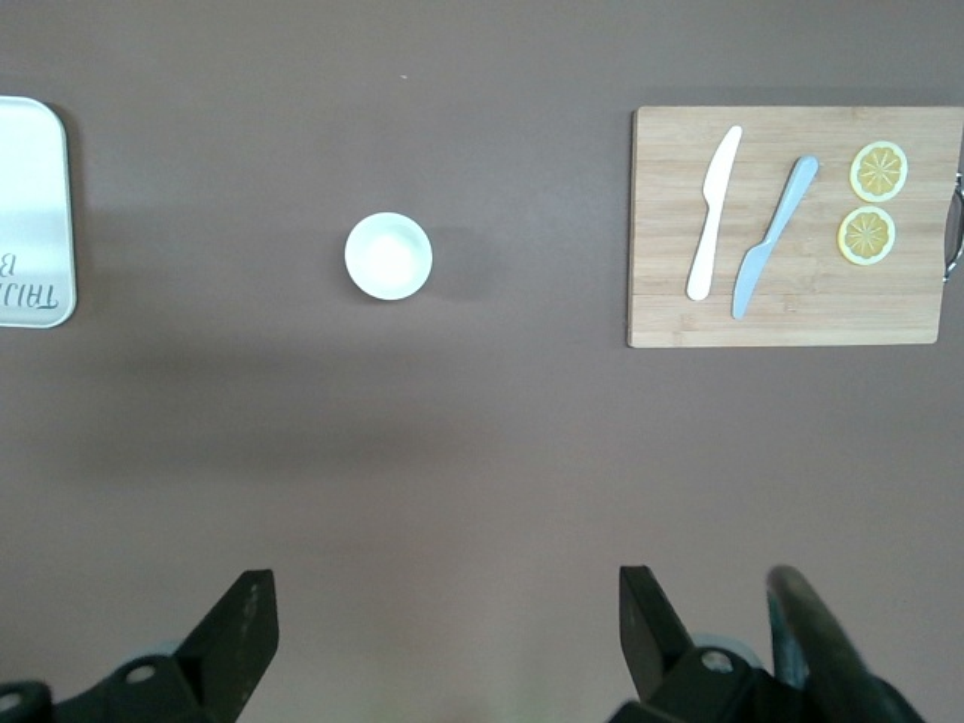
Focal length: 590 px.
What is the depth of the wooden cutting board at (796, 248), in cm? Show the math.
Actual size: about 23.7 cm
Endpoints: (796, 107), (796, 344)
Apparent size = 344 - 107 = 237 px
Depth = focal length * actual size / apparent size = 590 * 23.7 / 237 = 59.0 cm
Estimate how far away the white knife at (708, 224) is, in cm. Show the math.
Actual size: about 16.7 cm
Endpoints: (693, 298), (729, 130)
Apparent size = sqrt((729 - 693)^2 + (298 - 130)^2) = 172 px
Depth = focal length * actual size / apparent size = 590 * 16.7 / 172 = 57.3 cm
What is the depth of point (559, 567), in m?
0.648
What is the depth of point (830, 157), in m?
0.578
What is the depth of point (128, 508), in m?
0.626
